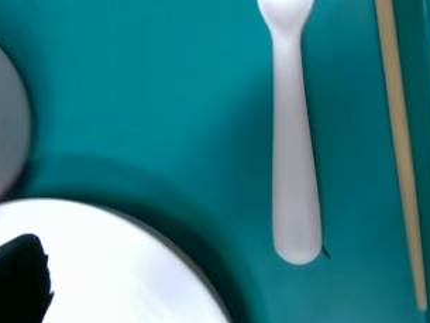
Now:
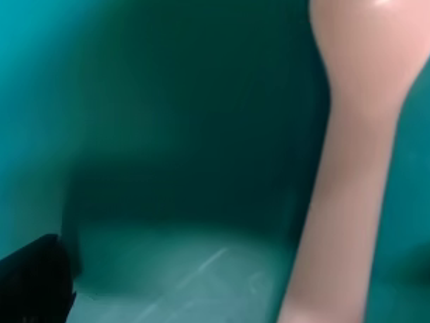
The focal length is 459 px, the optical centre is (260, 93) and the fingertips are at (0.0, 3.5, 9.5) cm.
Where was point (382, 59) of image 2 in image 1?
[288, 18]
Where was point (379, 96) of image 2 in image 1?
[290, 35]
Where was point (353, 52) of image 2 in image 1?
[276, 19]
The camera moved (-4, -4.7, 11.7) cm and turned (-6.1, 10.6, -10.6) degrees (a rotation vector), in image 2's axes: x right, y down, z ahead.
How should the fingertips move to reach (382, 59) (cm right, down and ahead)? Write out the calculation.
In image 1: (288, 18)
Lens distortion: small
With the camera's turn undone = (288, 18) rotated by (6.1, -10.6, 10.6) degrees = (221, -35)
Parallax in x = 221 − 382 = -161 px
Pixels from centre = 221 − 260 = -39 px
Depth = (focal length × move right − pixels from centre × move ahead) / parallax = (459 × (-4) − (-39) × 11.7) / (-161) = (-1836 − (-456.3)) / (-161) = -1379.7 / (-161) = 8.6 cm
Right of the camera = (x − centre x) × depth / focal length = (382 − 260) × 8.6 / 459 = 2.3 cm
Down from the camera = (y − centre y) × depth / focal length = (59 − 93) × 8.6 / 459 = -0.6 cm
From the fingertips = (right, down, depth) − fingertips = (2.3, -0.6, 8.6) − (0.0, 3.5, 9.5) = (2.3, -4.1, -0.9) cm
Between the fingers? no
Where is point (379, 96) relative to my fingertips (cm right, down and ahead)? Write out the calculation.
In image 1: (290, 35)
Lens distortion: small
With the camera's turn undone = (290, 35) rotated by (6.1, -10.6, 10.6) degrees = (220, -17)
Parallax in x = 220 − 379 = -159 px
Pixels from centre = 220 − 260 = -40 px
Depth = (focal length × move right − pixels from centre × move ahead) / parallax = (459 × (-4) − (-40) × 11.7) / (-159) = (-1836 − (-468)) / (-159) = -1368 / (-159) = 8.6 cm
Right of the camera = (x − centre x) × depth / focal length = (379 − 260) × 8.6 / 459 = 2.2 cm
Down from the camera = (y − centre y) × depth / focal length = (96 − 93) × 8.6 / 459 = 0.1 cm
From the fingertips = (right, down, depth) − fingertips = (2.2, 0.1, 8.6) − (0.0, 3.5, 9.5) = (2.2, -3.4, -0.9) cm
Between the fingers? no
